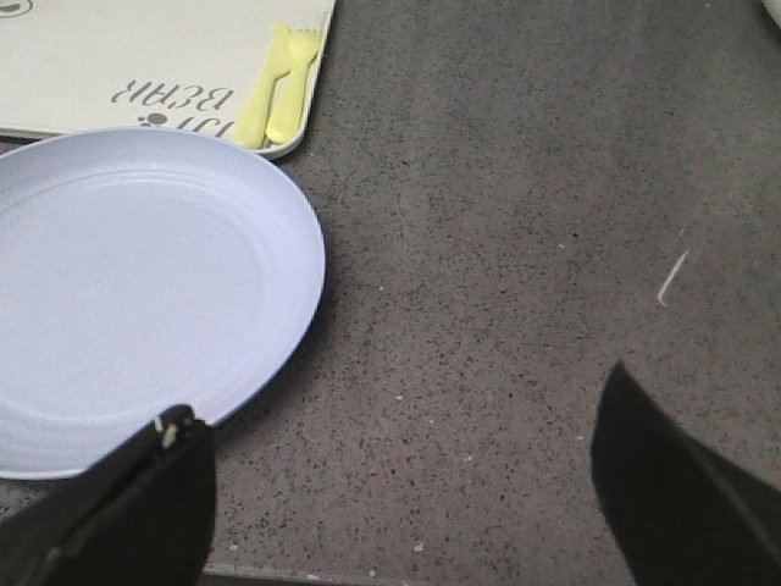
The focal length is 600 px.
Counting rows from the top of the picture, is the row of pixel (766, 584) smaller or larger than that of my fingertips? The row number is larger for pixel (766, 584).
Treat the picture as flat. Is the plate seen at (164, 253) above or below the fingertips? The plate seen at (164, 253) appears above the fingertips in the picture.
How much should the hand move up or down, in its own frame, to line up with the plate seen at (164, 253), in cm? You'd move 3.9 centimetres down.
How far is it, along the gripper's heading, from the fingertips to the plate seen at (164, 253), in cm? I'd say 23.7 centimetres.
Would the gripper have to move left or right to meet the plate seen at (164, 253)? Left, that's it.
